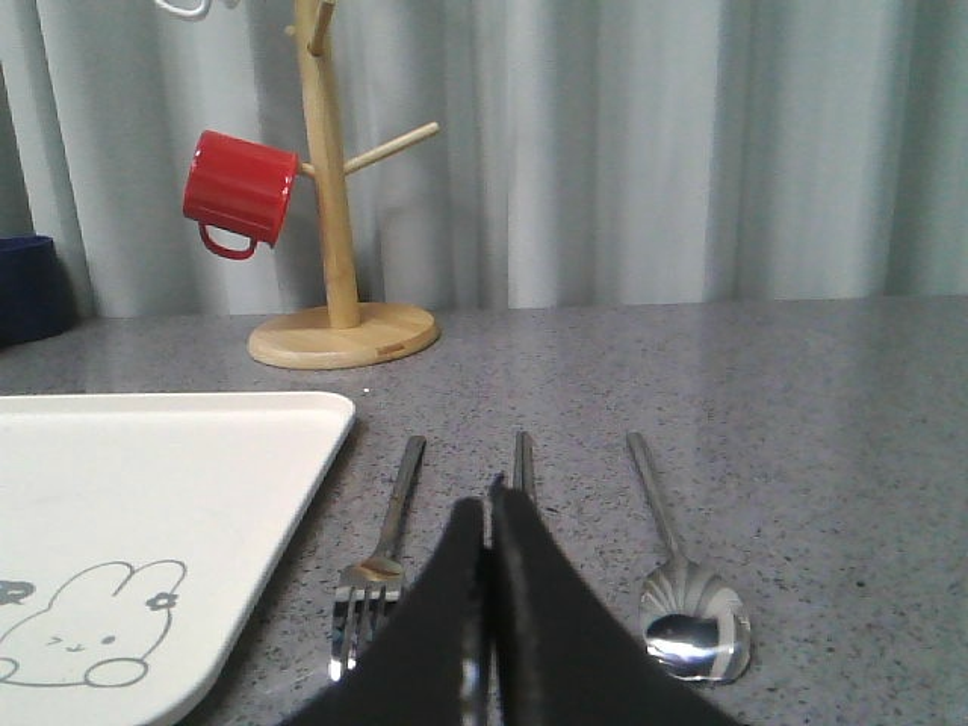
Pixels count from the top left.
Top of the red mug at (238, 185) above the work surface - 16 cm
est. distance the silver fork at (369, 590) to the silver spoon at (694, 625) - 11 cm
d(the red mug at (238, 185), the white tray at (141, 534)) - 27 cm
